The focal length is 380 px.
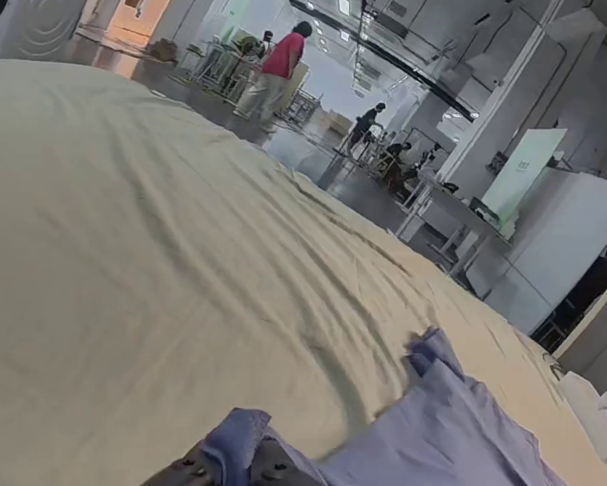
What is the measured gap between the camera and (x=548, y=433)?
58.8cm

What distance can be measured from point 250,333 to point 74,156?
0.32m

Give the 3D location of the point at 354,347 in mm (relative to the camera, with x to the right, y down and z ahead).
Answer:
(60, 116, 415)

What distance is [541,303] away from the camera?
284.4 centimetres

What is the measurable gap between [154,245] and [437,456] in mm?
346

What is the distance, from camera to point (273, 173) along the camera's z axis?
913 millimetres

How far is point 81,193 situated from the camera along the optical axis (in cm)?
35.5

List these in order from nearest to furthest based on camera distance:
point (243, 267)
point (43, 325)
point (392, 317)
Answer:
point (43, 325) → point (243, 267) → point (392, 317)

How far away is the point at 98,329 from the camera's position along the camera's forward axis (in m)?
0.23

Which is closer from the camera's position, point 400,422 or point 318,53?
point 400,422

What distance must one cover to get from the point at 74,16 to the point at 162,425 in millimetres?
2765

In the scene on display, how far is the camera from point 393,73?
23.156ft

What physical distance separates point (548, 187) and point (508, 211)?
2.007 ft

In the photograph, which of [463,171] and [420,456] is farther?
[463,171]

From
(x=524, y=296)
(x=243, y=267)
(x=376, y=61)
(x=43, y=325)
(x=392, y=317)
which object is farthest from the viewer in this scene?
(x=376, y=61)

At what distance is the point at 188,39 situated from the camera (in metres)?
6.08

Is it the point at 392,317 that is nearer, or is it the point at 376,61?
the point at 392,317

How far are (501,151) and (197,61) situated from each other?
5269 mm

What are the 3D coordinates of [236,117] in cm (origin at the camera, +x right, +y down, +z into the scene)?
(-86.4, -171.0, 491.6)

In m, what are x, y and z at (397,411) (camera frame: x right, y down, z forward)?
(0.096, 0.162, 0.343)

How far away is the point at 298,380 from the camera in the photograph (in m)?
0.31

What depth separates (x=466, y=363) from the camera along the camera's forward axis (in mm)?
602

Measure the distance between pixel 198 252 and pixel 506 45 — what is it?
25.565 feet
